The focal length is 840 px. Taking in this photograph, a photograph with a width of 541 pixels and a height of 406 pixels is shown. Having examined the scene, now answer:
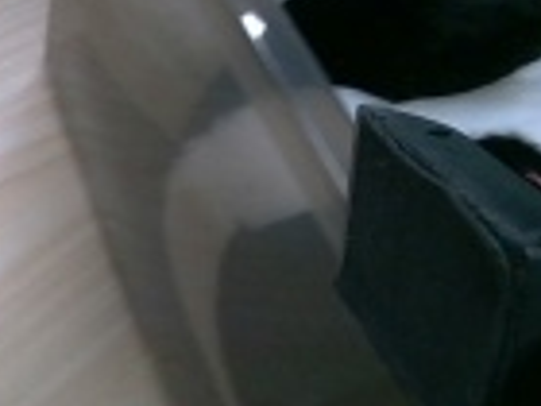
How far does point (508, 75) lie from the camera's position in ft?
0.55

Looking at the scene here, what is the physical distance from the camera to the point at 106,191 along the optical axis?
254 mm

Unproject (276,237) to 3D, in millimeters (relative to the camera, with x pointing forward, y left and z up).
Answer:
(172, 0, -7)

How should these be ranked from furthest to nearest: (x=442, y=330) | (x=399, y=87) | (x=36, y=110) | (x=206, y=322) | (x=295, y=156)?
(x=36, y=110) > (x=206, y=322) > (x=399, y=87) > (x=295, y=156) > (x=442, y=330)

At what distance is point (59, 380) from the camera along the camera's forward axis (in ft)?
0.75

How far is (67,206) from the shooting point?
0.26m

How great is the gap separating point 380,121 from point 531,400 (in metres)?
0.04

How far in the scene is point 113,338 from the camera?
0.24 m

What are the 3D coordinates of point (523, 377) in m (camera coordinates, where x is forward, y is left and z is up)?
(0.079, -0.021, -0.014)

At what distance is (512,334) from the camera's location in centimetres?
7.7

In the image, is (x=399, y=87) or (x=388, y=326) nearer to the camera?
(x=388, y=326)

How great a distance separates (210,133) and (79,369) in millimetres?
88

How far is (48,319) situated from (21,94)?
0.284 ft

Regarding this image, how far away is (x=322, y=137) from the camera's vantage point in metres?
0.14

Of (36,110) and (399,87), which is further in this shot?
(36,110)

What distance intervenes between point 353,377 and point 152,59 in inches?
3.59

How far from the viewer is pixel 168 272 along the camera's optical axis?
22.6 centimetres

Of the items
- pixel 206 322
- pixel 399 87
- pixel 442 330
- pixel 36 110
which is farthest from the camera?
pixel 36 110

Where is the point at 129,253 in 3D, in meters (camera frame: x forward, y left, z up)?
(0.246, 0.042, -0.015)

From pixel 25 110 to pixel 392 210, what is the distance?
0.690 feet

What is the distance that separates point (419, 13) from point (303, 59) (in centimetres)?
3.8

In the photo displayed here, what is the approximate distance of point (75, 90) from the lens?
266 millimetres

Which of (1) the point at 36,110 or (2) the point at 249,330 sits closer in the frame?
(2) the point at 249,330
